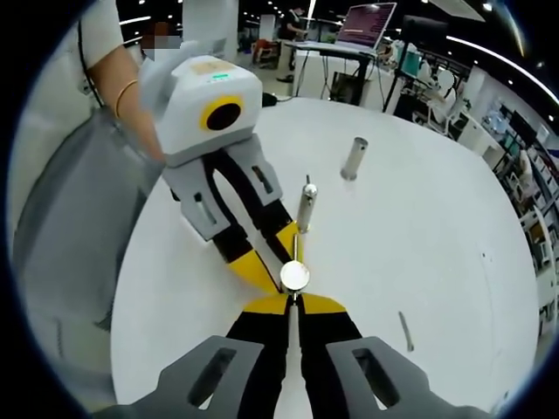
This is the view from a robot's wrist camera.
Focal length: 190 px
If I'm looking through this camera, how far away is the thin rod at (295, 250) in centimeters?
Approximately 14.1cm.
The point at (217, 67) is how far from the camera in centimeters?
Roughly 7.6cm.
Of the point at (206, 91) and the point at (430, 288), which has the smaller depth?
That would be the point at (206, 91).
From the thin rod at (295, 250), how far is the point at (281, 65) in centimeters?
About 380.2cm apart.
